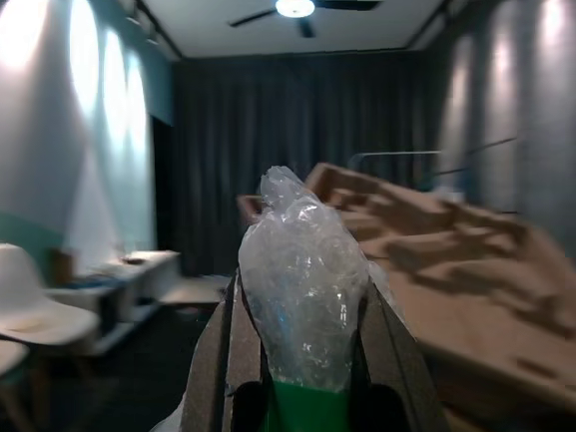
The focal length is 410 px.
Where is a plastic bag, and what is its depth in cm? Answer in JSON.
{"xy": [306, 271], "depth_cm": 7.9}
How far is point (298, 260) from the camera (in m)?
0.08
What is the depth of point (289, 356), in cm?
7.2
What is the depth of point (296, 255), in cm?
8.1
